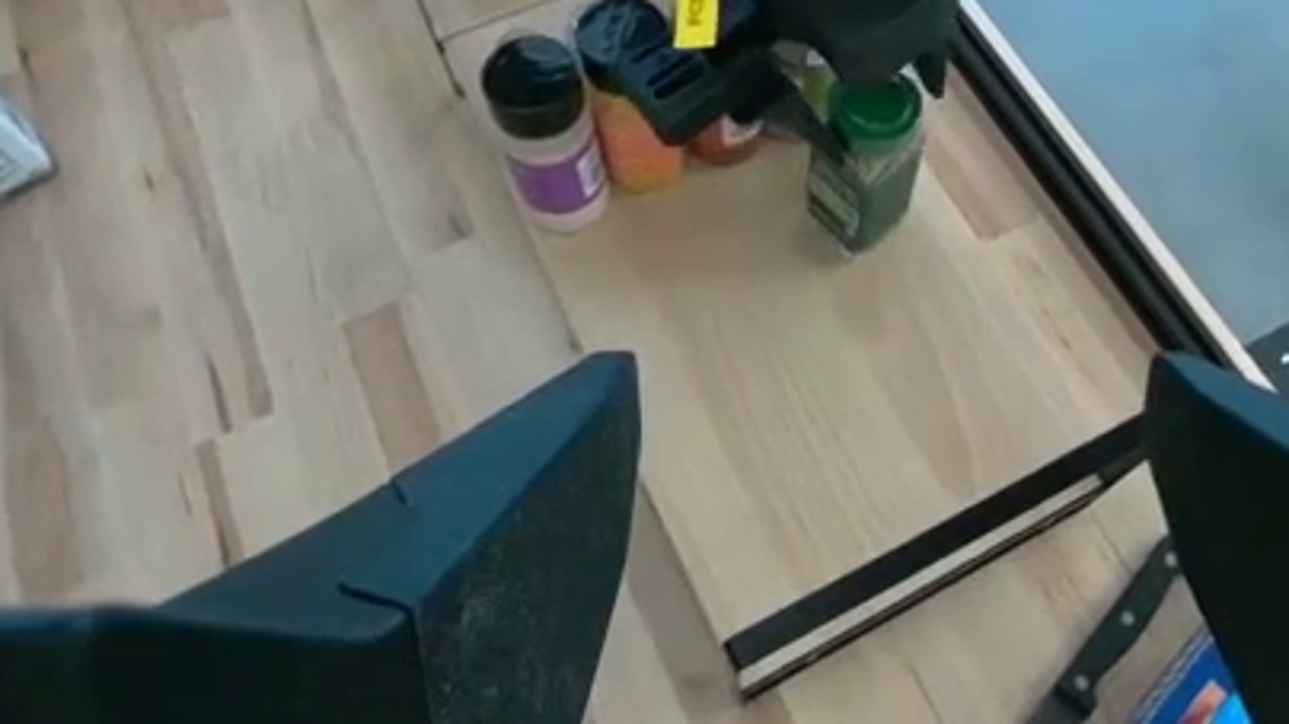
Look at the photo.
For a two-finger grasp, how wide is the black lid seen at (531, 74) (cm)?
4.3 centimetres
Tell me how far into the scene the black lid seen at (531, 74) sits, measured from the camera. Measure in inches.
18.4 inches
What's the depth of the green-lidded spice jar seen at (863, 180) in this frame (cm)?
48.6 centimetres
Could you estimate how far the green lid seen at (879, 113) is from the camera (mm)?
465 millimetres
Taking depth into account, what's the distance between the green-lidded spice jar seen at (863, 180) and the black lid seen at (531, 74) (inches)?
6.3 inches
